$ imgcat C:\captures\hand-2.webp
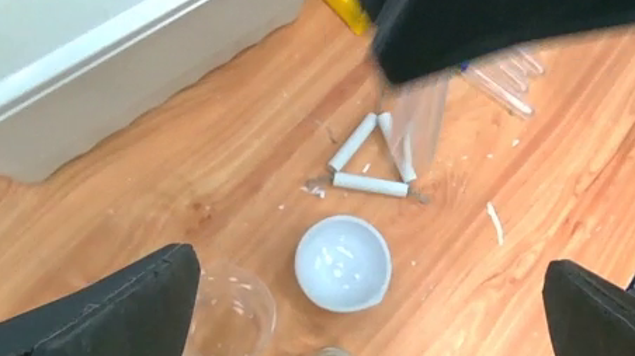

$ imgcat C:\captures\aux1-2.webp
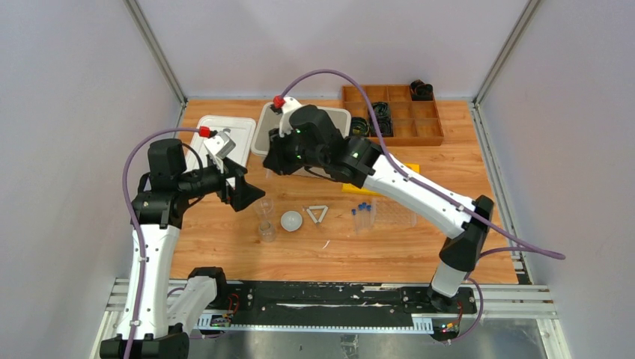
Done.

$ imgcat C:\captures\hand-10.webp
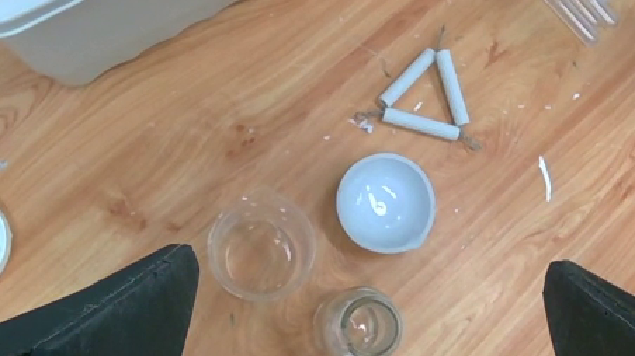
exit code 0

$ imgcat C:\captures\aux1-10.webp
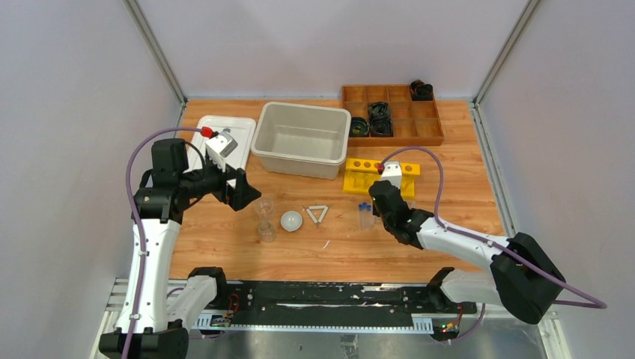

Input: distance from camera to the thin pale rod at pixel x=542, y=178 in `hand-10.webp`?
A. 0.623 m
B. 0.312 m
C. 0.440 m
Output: C
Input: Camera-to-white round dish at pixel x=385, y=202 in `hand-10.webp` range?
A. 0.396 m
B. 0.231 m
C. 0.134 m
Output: A
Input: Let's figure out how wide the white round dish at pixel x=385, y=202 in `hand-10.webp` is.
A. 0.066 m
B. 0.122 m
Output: A
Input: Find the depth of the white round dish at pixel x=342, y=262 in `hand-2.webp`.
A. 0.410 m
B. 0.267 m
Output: A
